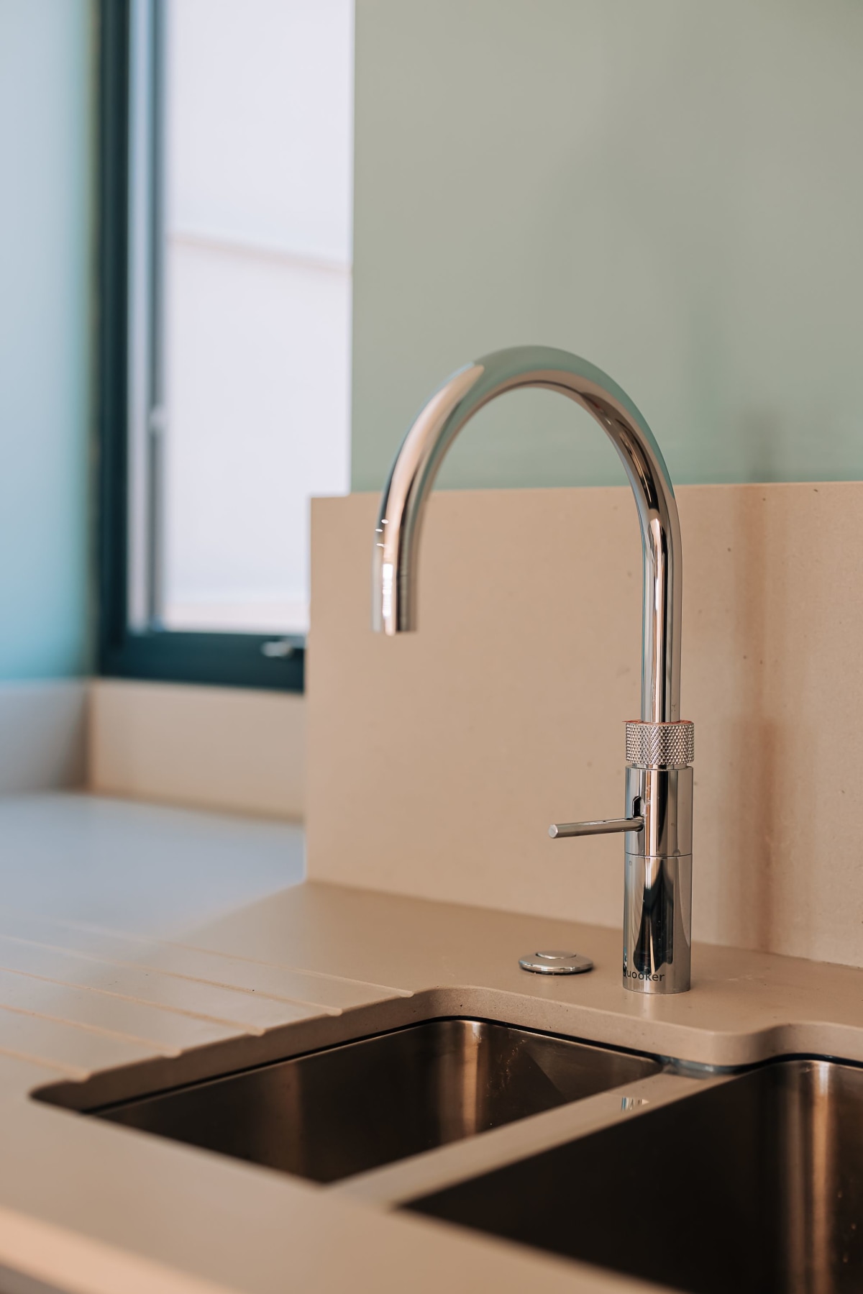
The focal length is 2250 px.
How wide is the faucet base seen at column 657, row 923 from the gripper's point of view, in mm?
40 mm

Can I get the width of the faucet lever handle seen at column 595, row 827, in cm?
0.8 cm

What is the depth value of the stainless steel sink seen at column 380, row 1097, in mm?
1316 mm

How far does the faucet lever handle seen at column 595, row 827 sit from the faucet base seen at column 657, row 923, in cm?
7.1 cm

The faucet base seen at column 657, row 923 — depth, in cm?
134.2 cm

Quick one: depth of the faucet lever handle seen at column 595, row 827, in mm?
1330 mm

